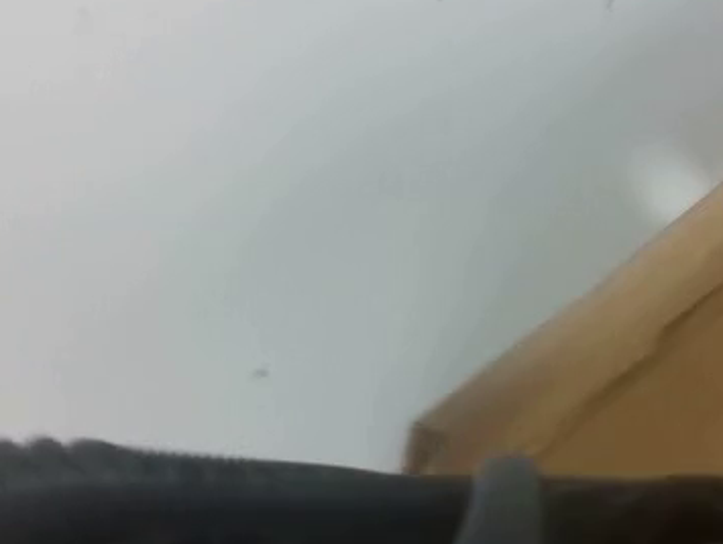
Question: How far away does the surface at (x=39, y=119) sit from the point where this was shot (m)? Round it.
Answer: 0.52 meters

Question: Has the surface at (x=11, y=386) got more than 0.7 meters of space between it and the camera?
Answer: no

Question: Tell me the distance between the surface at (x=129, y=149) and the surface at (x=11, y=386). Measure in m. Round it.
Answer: 0.11 meters

